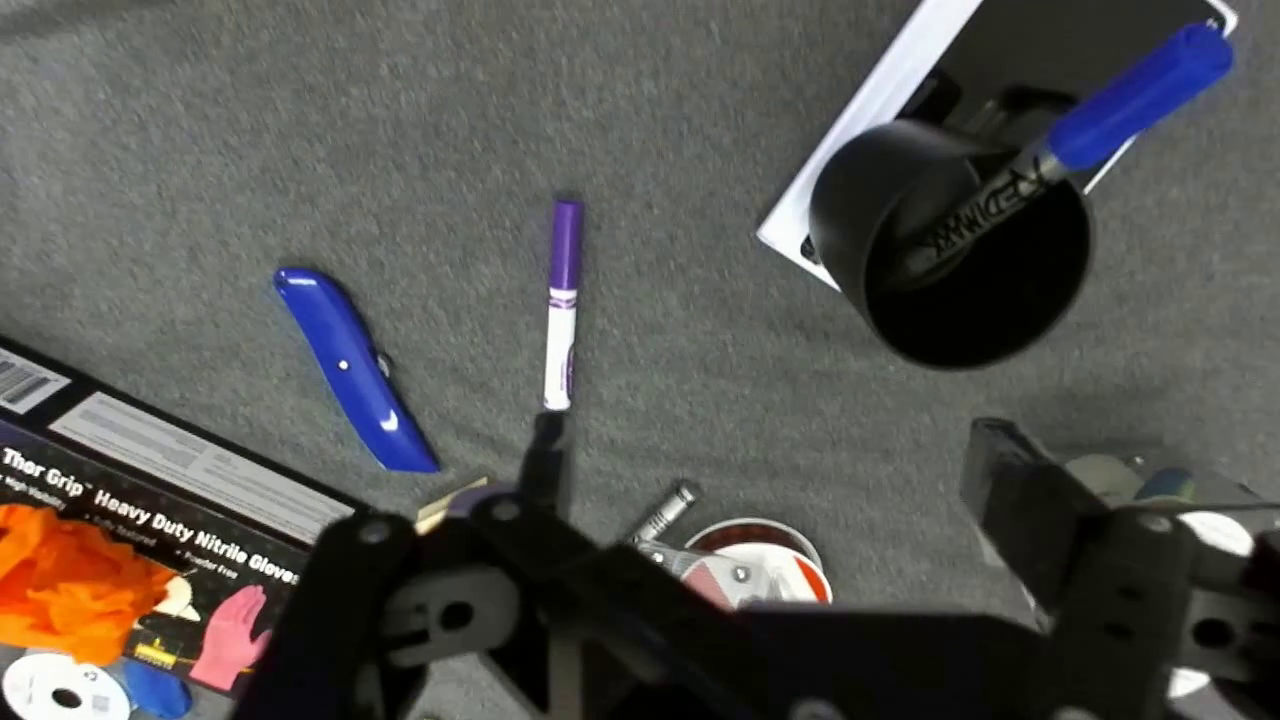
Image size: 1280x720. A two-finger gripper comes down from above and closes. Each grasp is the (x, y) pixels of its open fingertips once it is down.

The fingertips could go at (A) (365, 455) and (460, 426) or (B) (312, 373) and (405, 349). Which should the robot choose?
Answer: B

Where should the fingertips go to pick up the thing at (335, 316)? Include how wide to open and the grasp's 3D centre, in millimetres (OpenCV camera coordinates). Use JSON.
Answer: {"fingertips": [[304, 387], [420, 350]], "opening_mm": 73, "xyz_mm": [-157, 3, 415]}

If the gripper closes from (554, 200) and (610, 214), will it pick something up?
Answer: No

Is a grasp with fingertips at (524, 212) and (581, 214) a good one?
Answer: No

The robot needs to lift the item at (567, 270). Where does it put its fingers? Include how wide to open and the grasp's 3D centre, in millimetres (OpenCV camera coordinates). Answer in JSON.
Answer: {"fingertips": [[532, 297], [595, 303]], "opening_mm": 34, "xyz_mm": [-41, -34, 398]}

